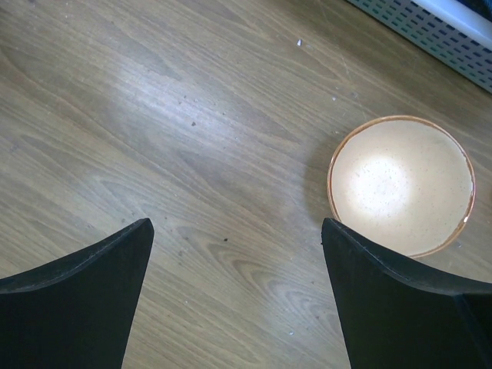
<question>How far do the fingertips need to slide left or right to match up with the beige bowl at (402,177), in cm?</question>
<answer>It's 15.2 cm to the right.</answer>
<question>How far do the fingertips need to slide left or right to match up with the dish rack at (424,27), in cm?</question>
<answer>It's 15.1 cm to the right.</answer>
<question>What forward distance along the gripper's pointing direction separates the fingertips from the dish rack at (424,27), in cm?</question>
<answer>The dish rack at (424,27): 17.3 cm.</answer>
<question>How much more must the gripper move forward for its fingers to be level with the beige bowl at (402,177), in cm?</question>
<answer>Roughly 10.6 cm ahead of the tips.</answer>
